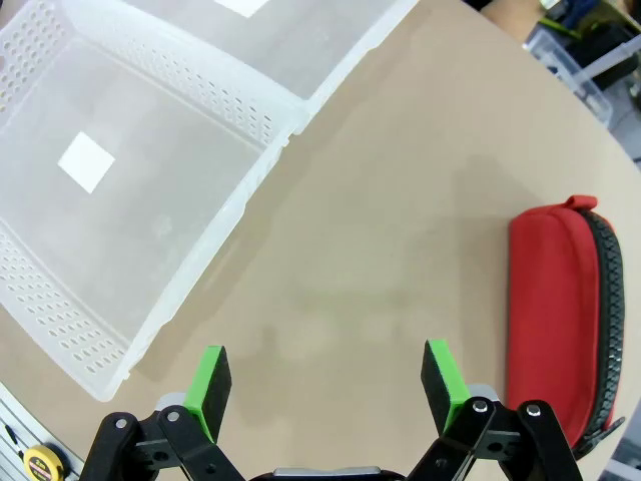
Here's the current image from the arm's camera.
Is the red pouch at (x=556, y=312) more remote from the camera than the spot at (x=629, y=207)?
Answer:
no
Which one is closer to the lens, the spot at (x=95, y=166) or the spot at (x=92, y=367), in this image? Answer in a sentence.
Answer:
The spot at (x=92, y=367) is nearer.
Tell me: the spot at (x=531, y=407) or the spot at (x=94, y=153), which is nearer the camera? Answer in a sentence.
Answer:
That's the spot at (x=531, y=407).
